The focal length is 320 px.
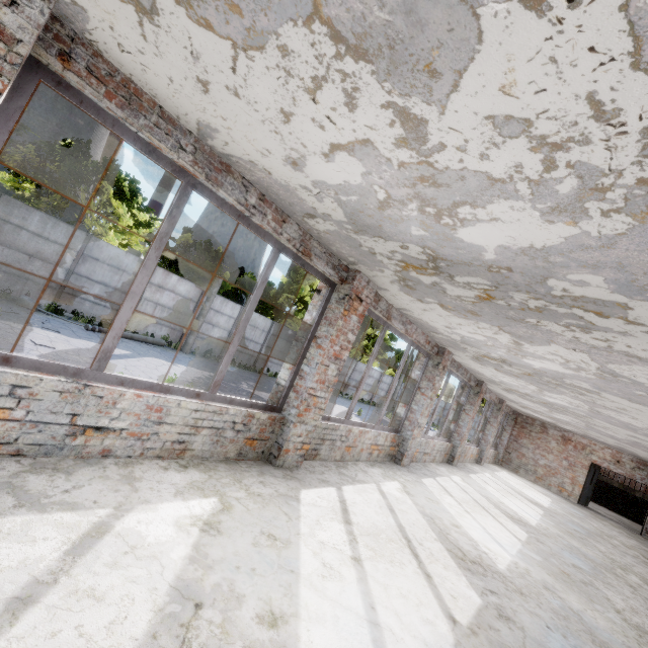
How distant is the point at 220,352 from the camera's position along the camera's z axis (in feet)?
68.3

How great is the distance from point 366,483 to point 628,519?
23.6 metres

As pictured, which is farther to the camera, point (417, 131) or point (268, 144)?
point (268, 144)

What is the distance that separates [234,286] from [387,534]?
2199 centimetres

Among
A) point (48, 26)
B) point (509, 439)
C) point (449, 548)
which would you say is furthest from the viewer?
point (509, 439)

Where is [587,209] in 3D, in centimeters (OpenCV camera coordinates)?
(156, -68, 192)

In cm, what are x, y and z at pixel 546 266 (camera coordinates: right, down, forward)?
(186, -48, 271)

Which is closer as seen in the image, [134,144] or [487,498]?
[134,144]

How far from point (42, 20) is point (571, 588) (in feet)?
28.8

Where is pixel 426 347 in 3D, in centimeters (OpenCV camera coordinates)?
(252, 58, 794)

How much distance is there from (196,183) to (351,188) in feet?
5.31

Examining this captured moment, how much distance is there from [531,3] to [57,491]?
3.95 m

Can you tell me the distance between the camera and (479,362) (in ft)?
27.7

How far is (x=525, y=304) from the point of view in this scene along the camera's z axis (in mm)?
3613

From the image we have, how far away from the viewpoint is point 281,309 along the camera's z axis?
26.9m

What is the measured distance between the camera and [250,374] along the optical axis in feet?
67.4

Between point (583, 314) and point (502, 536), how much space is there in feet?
16.6

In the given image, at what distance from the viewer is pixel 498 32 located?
1254 millimetres

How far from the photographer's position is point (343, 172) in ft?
8.59

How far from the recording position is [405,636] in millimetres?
2588

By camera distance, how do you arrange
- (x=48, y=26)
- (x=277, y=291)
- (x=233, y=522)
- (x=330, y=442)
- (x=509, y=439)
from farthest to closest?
(x=277, y=291)
(x=509, y=439)
(x=330, y=442)
(x=233, y=522)
(x=48, y=26)

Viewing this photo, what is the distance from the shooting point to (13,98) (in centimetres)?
227
